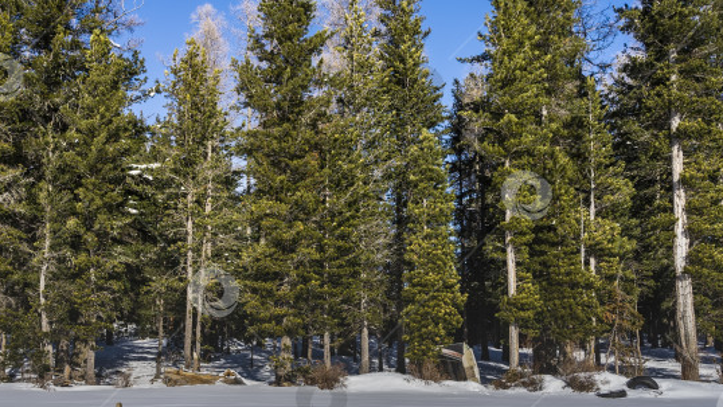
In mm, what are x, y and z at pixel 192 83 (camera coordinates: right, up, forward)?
(-6753, 4785, 23937)

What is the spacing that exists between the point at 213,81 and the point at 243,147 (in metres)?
3.15

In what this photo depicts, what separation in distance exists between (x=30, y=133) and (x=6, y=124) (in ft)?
3.15

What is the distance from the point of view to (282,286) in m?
23.7

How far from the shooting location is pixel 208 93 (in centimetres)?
2419

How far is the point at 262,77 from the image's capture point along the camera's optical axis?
24.4 meters

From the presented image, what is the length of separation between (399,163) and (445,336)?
7.87 meters

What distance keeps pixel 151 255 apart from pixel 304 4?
481 inches

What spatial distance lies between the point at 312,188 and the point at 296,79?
4.35 m

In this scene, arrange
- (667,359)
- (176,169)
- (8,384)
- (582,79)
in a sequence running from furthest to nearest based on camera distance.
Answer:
(667,359), (582,79), (176,169), (8,384)

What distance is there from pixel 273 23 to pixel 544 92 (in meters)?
12.0

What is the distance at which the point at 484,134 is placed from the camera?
92.8 ft

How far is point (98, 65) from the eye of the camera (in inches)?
902

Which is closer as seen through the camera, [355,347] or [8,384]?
[8,384]

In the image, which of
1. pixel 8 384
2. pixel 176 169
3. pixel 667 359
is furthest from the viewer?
pixel 667 359

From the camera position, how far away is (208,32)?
3198 centimetres

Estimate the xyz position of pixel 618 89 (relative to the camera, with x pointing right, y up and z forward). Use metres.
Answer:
(11.50, 5.16, 29.33)

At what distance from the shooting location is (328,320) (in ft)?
77.6

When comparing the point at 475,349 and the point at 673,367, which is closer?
the point at 673,367

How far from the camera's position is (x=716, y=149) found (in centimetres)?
2590

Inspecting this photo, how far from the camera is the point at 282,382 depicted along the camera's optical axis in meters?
23.1

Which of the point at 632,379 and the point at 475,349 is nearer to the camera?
the point at 632,379

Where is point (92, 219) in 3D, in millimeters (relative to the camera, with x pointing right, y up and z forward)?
(-10651, -637, 23186)
